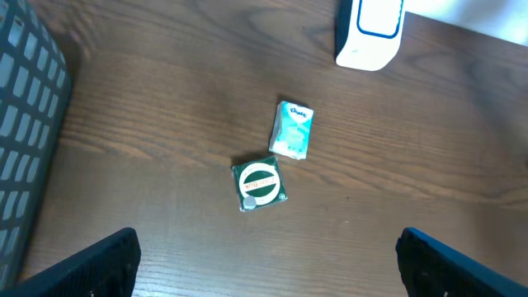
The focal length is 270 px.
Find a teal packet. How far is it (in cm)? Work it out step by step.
Location: (292, 126)
Endpoints: (286, 155), (298, 105)
Apparent size = sqrt((298 - 286)**2 + (155 - 105)**2) = 51 px
True size ~ 7.6 cm
Distance = focal length * true size / apparent size = 270 * 7.6 / 51 = 40.2 cm
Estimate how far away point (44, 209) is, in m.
0.323
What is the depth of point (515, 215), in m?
0.479
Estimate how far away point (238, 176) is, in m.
0.358
